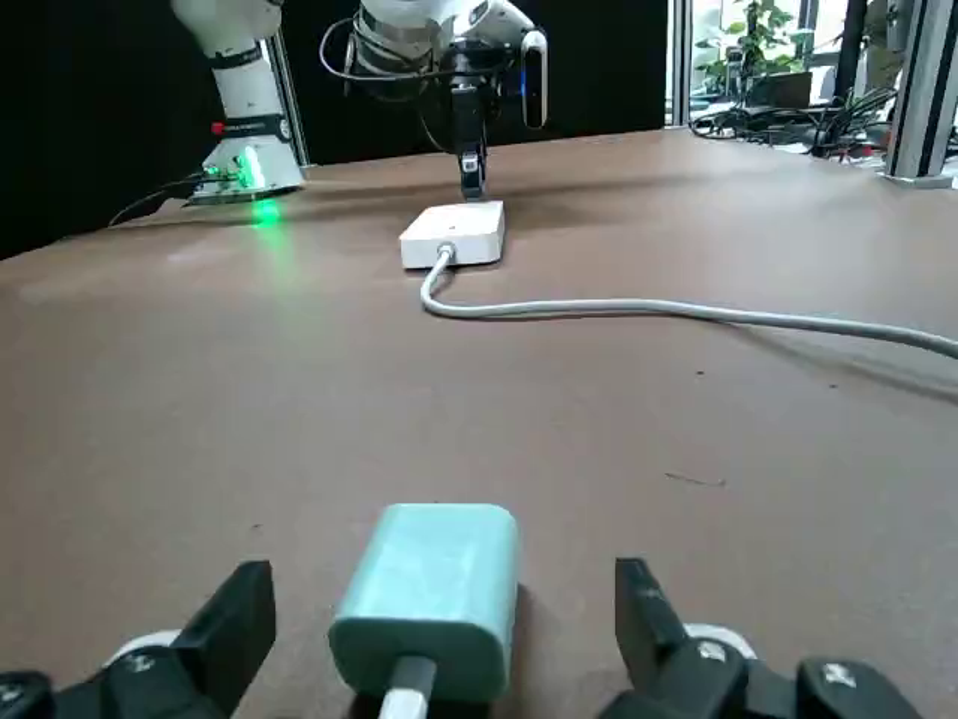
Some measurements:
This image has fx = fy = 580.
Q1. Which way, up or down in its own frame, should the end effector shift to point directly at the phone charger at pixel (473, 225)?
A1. Up

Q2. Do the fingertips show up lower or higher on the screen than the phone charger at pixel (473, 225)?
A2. Lower

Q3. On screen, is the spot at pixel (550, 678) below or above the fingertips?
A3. Below

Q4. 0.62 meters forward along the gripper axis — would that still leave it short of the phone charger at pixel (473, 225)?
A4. No

